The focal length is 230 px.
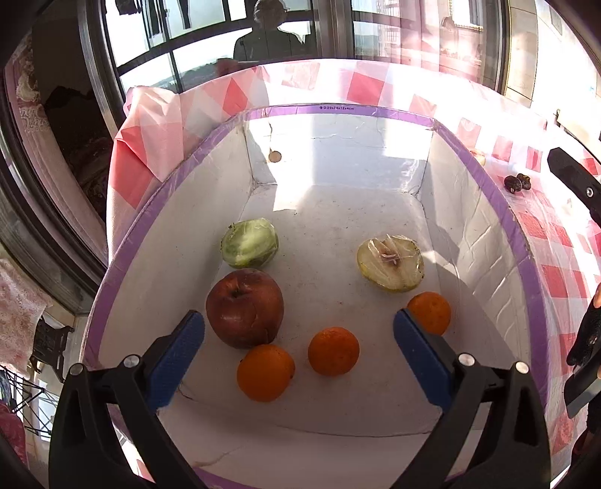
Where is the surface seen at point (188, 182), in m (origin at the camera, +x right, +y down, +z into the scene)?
(-0.100, -0.059, 0.186)

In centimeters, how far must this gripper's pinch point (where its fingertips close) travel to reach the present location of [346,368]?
6.7

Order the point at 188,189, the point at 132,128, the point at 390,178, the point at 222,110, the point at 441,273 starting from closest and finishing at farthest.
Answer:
the point at 132,128
the point at 188,189
the point at 441,273
the point at 222,110
the point at 390,178

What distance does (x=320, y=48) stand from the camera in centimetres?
33.0

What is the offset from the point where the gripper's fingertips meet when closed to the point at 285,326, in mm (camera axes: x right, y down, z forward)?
(-12, 36, 70)

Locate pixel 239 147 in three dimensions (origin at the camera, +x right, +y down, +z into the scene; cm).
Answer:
(-7.4, -12.5, 26.2)

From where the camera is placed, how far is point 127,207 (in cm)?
13.2

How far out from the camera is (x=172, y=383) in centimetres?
6.9

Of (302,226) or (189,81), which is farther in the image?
(189,81)

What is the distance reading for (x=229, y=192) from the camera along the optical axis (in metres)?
0.260

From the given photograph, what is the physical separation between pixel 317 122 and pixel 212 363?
28.6 cm

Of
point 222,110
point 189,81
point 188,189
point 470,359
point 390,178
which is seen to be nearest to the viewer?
point 470,359

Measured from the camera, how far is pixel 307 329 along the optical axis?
0.647 ft

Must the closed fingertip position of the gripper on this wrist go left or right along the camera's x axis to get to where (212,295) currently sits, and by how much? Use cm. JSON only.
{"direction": "left", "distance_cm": 6.7}

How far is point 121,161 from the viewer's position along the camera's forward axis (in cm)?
12.1

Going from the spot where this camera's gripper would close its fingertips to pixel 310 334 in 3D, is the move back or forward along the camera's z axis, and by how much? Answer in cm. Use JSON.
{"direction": "forward", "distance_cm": 6.3}

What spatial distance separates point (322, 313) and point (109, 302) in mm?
174

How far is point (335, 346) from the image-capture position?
0.155m

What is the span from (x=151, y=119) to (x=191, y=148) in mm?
57

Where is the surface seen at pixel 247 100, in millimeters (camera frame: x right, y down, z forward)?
(-78, -219, 290)

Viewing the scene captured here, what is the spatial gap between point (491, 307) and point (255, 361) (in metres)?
0.173

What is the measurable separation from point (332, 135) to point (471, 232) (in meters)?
0.196

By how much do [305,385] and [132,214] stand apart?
189 millimetres

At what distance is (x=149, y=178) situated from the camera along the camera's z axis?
0.152 m

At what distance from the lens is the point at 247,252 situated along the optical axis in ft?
0.699

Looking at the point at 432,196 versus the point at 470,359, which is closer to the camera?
the point at 470,359
